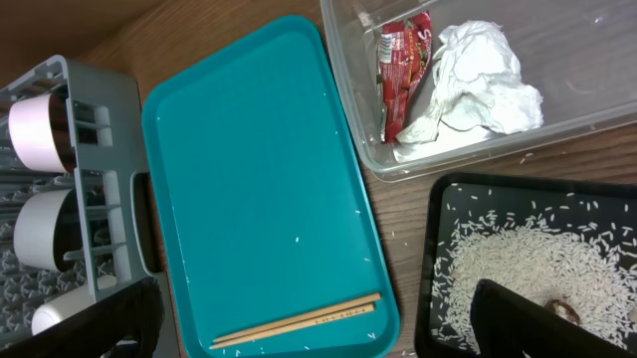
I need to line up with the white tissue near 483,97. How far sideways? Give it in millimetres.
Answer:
right: 152 mm
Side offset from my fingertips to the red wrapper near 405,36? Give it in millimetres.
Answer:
right: 90 mm
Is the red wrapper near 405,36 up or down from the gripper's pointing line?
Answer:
up
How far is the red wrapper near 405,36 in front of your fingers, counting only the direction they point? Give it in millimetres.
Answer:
about 291 mm
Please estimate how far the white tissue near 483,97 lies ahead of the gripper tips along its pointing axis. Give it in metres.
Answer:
about 0.228 m
